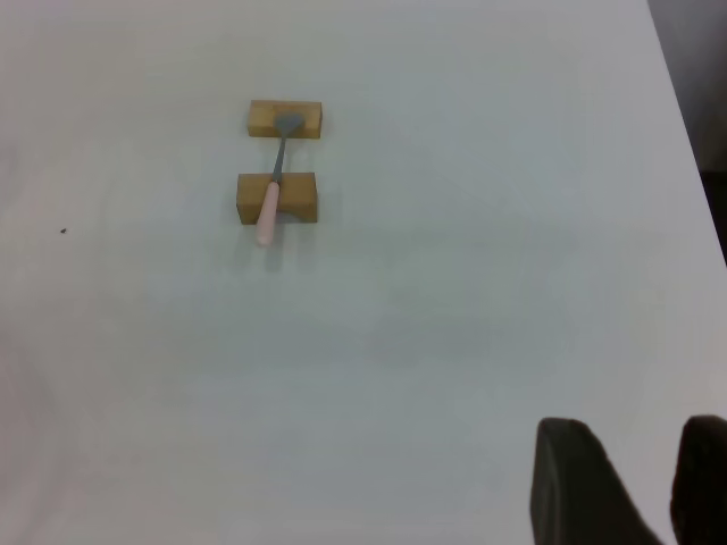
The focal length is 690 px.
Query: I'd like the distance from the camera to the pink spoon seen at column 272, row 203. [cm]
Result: 52.0 cm
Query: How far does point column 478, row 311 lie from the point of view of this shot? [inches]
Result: 20.2 in
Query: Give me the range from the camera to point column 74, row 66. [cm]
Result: 63.1 cm
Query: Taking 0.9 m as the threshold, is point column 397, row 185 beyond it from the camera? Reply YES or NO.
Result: NO
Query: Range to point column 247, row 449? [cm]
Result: 46.1 cm
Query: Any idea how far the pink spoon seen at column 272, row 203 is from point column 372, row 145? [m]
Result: 0.118 m
